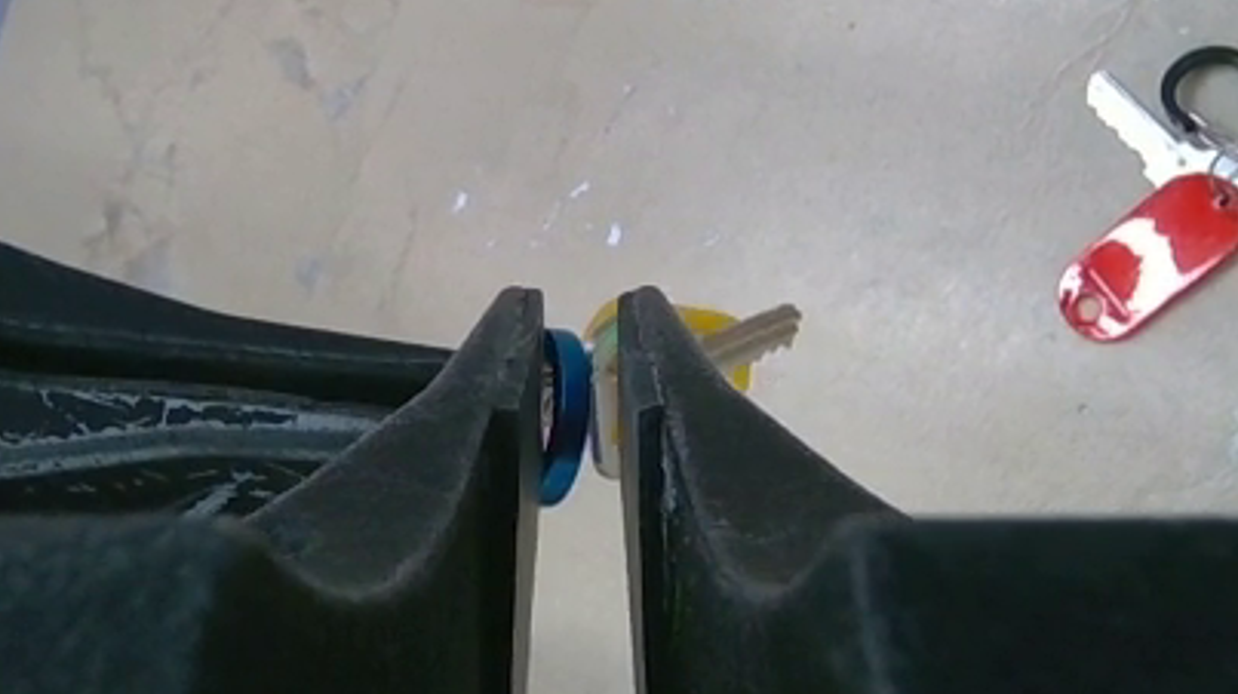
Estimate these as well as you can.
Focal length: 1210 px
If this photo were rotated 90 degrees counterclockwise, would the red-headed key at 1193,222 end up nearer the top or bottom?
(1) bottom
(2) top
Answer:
2
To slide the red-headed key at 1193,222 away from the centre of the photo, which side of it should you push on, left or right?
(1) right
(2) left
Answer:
2
